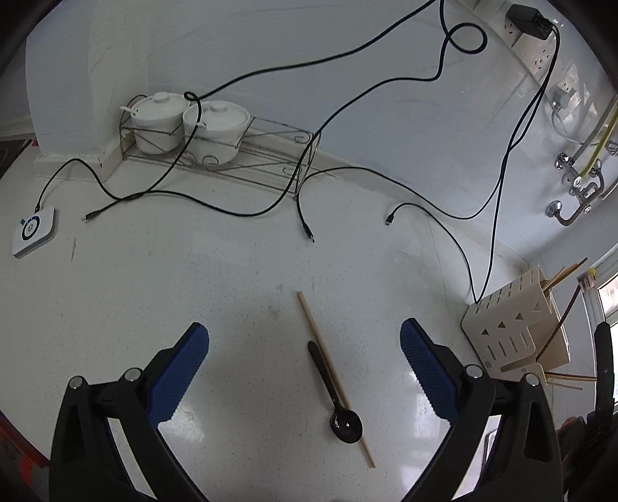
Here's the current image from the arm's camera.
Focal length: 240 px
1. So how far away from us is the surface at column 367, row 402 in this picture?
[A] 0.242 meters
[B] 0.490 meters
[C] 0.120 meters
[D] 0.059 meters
A
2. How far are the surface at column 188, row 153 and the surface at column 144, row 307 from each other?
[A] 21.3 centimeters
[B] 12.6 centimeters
A
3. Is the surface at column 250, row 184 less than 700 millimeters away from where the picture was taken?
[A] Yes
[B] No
A
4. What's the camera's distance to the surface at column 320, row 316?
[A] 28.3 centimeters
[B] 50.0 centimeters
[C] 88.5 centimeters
A
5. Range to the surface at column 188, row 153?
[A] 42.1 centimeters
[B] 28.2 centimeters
B
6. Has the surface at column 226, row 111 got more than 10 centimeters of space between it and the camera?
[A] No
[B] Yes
B
